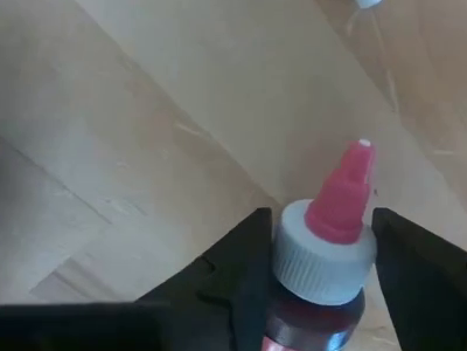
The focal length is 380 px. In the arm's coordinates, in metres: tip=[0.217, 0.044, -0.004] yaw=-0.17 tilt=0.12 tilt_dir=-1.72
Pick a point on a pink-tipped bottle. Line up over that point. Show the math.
Pink-tipped bottle: at (325, 241)
Where the gripper would land: (322, 221)
Error right in the image: about -0.001 m
Error up in the image: about 0.006 m, ignoring height (the point only appears below the landing spot because of the viewpoint)
Image right, in the arm's axes = (cos(yaw), sin(yaw)) = (cos(-0.17), sin(-0.17)) = (0.986, -0.169)
Image up, in the arm's axes = (-sin(yaw), cos(yaw)) = (0.169, 0.986)
Move = error right * image right + error up * image up = -0.001 * (0.986, -0.169) + 0.006 * (0.169, 0.986) = (0.000, 0.006) m
Target = tip + move = (0.217, 0.044) + (0.000, 0.006) = (0.217, 0.050) m
Distance to move = sqrt(0.000^2 + 0.006^2) = 0.006 m
Lined up to begin with (within 0.02 m)? 0.006 < 0.02, so yes
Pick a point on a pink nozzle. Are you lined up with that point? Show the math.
Pink nozzle: at (335, 211)
Where the gripper would land: (322, 221)
Error right in the image: about 0.002 m
Error up in the image: about 0.013 m
Image right, in the arm's axes = (cos(yaw), sin(yaw)) = (cos(-0.17), sin(-0.17)) = (0.986, -0.169)
Image up, in the arm's axes = (-sin(yaw), cos(yaw)) = (0.169, 0.986)
Move = error right * image right + error up * image up = 0.002 * (0.986, -0.169) + 0.013 * (0.169, 0.986) = (0.004, 0.012) m
Target = tip + move = (0.217, 0.044) + (0.004, 0.012) = (0.221, 0.056) m
Distance to move = sqrt(0.004^2 + 0.012^2) = 0.013 m
Lined up (within 0.02 m)? 0.013 < 0.02, so yes
